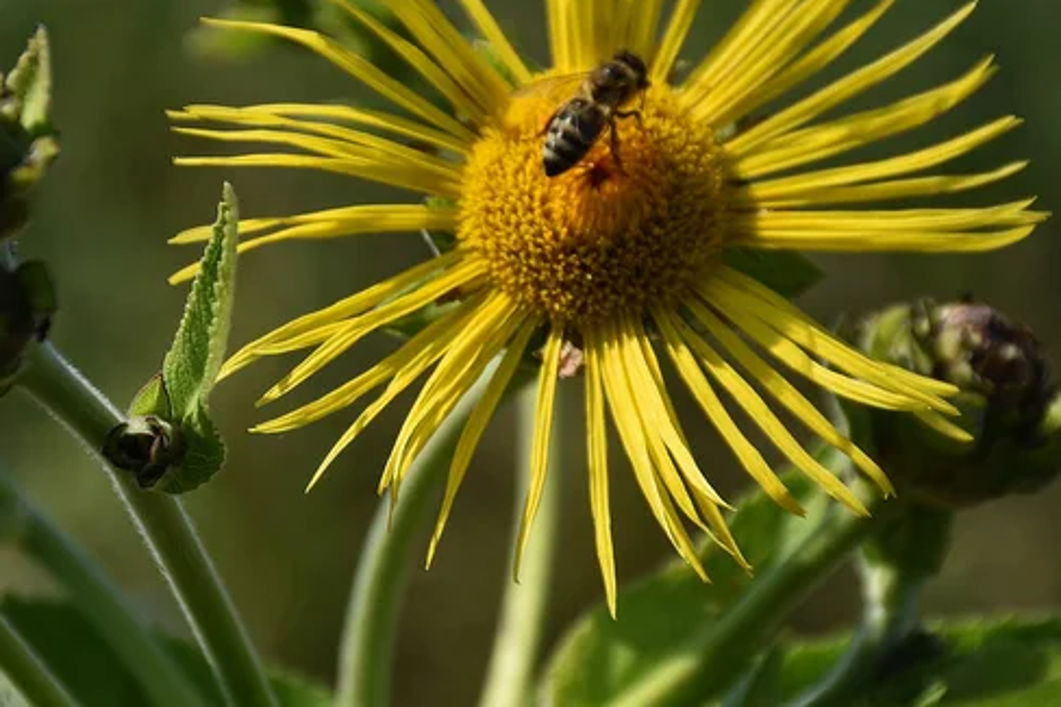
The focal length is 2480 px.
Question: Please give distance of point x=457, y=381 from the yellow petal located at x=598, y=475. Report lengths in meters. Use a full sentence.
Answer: From point x=457, y=381 to the yellow petal located at x=598, y=475 it is 0.016 meters.

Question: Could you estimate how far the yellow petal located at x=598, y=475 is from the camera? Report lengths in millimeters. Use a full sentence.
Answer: Looking through the camera, the yellow petal located at x=598, y=475 is about 215 millimeters away.

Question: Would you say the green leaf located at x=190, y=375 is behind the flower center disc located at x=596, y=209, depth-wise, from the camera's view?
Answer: no

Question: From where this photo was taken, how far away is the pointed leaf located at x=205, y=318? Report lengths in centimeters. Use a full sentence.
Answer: In camera coordinates, the pointed leaf located at x=205, y=318 has a depth of 18.7 centimeters.

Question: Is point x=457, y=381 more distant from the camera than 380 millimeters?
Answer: no

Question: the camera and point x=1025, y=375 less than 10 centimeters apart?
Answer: no

